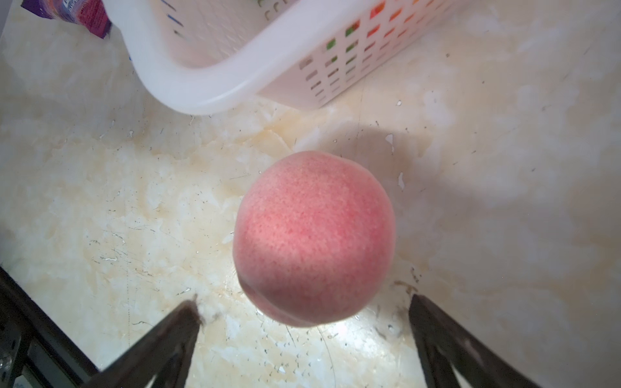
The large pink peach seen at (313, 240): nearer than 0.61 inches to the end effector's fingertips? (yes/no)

no

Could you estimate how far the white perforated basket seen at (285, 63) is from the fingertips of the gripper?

9 centimeters

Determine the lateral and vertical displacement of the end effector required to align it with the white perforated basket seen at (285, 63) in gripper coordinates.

1 centimeter left and 9 centimeters up

